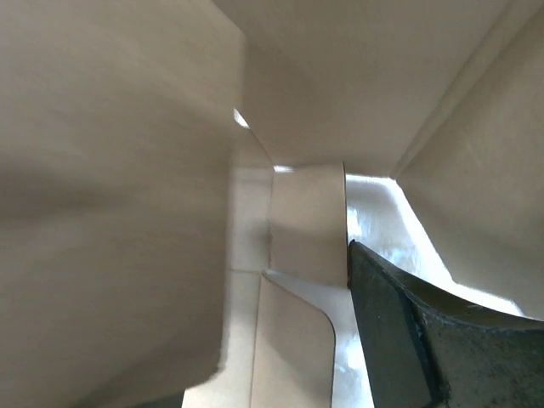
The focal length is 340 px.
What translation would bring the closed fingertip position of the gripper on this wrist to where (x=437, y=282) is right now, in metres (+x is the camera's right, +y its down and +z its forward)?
(0.085, 0.021, 0.025)

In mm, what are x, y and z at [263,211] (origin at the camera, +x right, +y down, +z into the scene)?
(-9, 1, 193)

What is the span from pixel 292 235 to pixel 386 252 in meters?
0.051

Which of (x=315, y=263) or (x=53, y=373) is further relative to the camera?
(x=315, y=263)

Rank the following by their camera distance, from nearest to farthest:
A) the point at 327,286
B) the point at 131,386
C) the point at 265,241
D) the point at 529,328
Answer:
the point at 529,328
the point at 131,386
the point at 327,286
the point at 265,241

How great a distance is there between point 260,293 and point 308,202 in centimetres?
5.6

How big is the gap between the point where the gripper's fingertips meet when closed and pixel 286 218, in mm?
40

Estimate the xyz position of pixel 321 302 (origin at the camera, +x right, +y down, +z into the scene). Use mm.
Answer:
(22, 47, 170)

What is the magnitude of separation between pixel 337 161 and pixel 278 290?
7.5cm

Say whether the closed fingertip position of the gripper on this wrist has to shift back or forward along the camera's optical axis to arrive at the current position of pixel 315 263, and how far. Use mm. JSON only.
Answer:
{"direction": "forward", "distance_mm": 26}

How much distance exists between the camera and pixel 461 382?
2.37 inches

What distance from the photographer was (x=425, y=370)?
7.0cm

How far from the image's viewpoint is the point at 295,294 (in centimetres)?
17.3

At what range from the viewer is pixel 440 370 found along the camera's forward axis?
64mm

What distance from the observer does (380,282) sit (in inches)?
3.99

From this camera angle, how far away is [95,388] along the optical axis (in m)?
0.064

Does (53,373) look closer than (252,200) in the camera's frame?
Yes

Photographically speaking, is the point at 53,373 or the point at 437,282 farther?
the point at 437,282

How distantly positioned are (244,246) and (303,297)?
4.3 centimetres

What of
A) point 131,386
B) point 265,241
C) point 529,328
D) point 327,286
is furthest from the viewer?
point 265,241

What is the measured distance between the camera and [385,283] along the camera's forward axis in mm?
97

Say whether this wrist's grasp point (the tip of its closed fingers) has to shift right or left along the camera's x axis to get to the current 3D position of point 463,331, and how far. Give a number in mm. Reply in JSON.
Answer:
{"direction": "right", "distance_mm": 33}

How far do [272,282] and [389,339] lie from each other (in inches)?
3.70

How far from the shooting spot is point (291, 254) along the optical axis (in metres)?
0.183

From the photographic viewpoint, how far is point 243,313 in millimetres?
181

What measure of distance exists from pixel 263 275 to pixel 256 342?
0.036 meters

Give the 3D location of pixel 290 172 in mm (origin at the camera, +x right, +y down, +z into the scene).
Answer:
(7, -21, 190)
